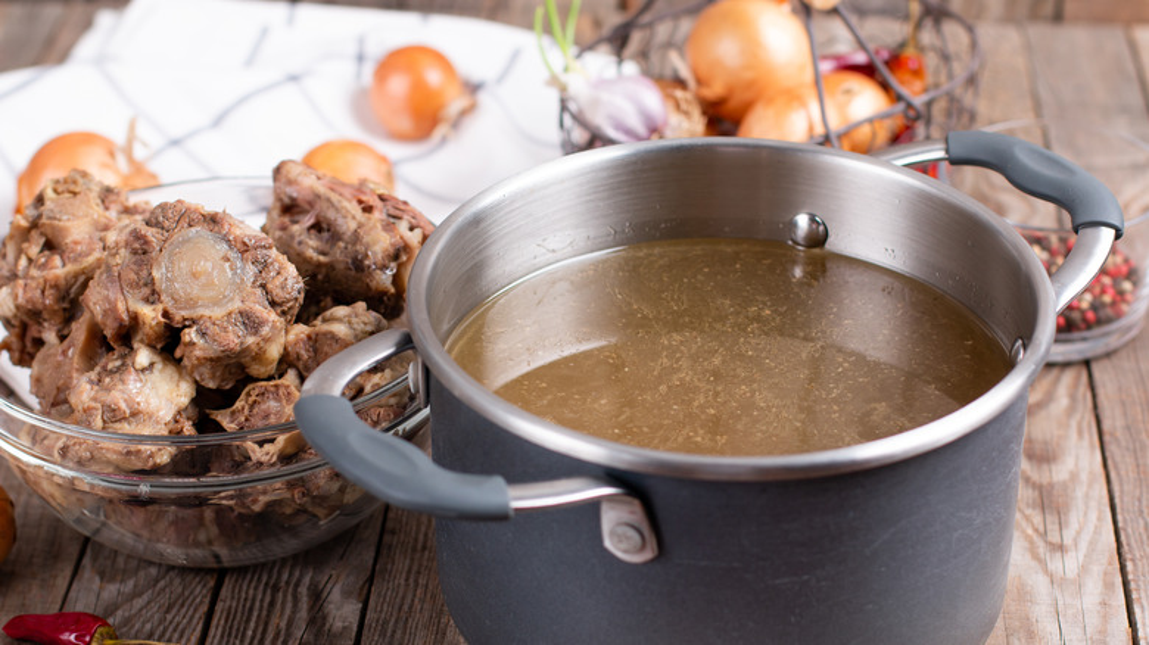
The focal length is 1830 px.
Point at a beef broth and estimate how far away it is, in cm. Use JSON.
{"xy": [729, 349], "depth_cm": 65.6}
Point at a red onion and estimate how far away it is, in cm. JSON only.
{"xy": [619, 105], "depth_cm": 89.7}
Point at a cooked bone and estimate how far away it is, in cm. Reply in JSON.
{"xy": [198, 292], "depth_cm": 62.6}
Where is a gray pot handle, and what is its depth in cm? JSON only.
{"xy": [436, 482], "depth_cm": 52.9}
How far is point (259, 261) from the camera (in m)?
0.636
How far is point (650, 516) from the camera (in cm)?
54.5
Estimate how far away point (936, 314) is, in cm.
67.6
